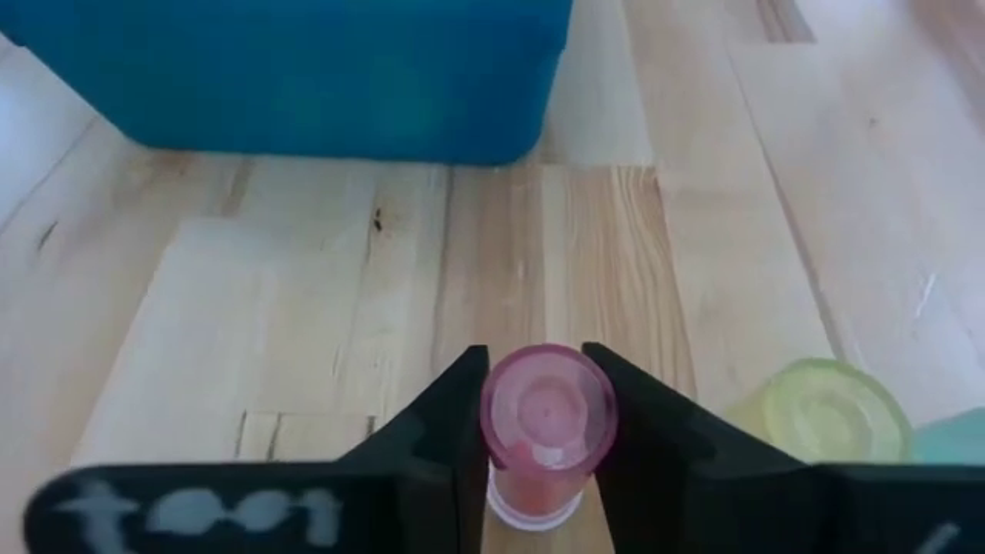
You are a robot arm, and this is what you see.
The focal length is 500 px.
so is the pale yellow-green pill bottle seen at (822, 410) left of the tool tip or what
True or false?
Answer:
false
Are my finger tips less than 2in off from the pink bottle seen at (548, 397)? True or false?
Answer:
true
